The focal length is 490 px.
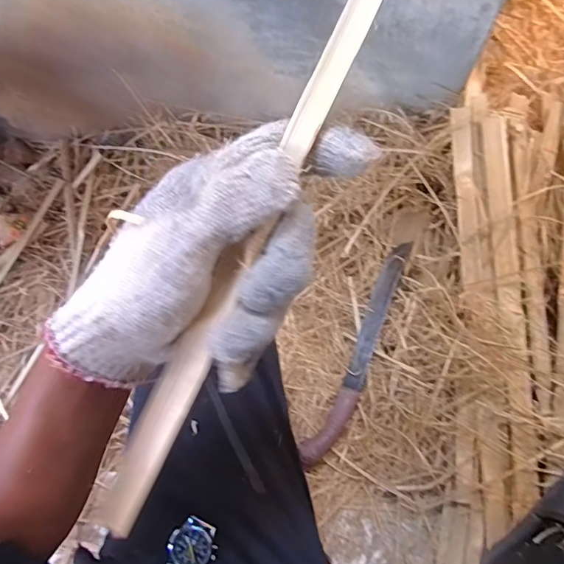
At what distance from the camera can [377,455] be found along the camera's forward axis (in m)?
0.772

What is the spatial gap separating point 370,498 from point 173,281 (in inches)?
27.27

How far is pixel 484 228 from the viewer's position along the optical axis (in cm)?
80.1

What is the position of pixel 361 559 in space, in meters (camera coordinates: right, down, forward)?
(0.125, 0.435, 0.756)

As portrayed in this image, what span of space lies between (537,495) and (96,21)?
3.373 ft

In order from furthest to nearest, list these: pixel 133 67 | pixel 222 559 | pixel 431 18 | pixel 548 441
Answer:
pixel 133 67 > pixel 431 18 > pixel 548 441 > pixel 222 559

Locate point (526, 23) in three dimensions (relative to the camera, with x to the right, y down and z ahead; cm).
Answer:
(61.8, -65.2, 124.9)

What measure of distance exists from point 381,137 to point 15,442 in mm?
856

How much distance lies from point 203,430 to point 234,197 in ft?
1.050

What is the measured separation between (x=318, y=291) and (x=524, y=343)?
1.125 feet

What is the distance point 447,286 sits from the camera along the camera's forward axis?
827 millimetres

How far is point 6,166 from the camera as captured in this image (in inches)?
43.31

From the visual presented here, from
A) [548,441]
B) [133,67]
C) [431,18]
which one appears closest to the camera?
[548,441]

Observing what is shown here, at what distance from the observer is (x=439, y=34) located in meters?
0.826

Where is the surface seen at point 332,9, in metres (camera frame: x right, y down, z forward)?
(0.079, -0.428, 0.776)

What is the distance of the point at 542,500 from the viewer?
709 millimetres

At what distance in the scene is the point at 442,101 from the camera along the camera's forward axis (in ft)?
3.111

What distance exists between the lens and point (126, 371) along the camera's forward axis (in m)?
0.249

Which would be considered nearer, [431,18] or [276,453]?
[276,453]

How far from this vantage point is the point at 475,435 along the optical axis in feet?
2.439

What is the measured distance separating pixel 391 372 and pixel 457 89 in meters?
0.551

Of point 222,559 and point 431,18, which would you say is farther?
point 431,18
